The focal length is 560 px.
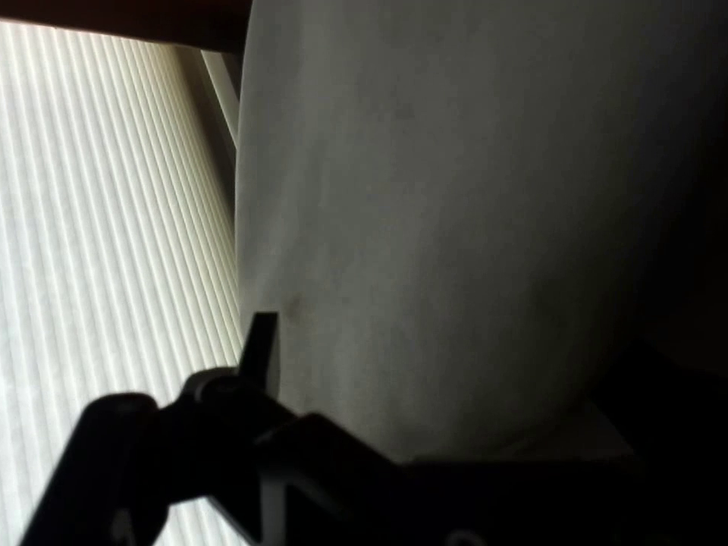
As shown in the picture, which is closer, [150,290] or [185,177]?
[150,290]

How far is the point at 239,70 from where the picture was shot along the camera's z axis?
0.811 metres

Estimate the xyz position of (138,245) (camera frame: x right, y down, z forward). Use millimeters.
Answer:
(-269, -33, 644)

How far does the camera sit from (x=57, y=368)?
53.8cm

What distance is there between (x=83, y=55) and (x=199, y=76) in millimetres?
159

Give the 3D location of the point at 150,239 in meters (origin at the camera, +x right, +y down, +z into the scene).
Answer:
(-0.258, -0.041, 0.655)

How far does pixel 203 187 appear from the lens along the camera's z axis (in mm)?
725

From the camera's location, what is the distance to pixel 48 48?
728mm

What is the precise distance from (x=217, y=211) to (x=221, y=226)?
0.024 m

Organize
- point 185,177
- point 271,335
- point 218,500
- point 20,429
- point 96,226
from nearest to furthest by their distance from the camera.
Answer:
point 218,500 → point 271,335 → point 20,429 → point 96,226 → point 185,177

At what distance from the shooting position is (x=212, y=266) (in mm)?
670

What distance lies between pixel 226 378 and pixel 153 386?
503 millimetres

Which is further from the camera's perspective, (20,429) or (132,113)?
(132,113)

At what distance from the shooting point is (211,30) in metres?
0.794

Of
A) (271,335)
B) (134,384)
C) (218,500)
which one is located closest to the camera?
(218,500)

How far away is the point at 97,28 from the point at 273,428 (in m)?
0.775

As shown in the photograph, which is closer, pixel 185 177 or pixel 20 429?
pixel 20 429

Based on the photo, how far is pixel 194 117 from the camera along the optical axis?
77.6 centimetres

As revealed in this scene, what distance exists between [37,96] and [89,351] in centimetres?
35.8

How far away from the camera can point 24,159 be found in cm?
63.5

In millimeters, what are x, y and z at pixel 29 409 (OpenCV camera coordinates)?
(-320, 130, 509)

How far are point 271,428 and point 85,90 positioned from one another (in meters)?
0.766

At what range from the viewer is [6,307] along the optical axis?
0.545 meters
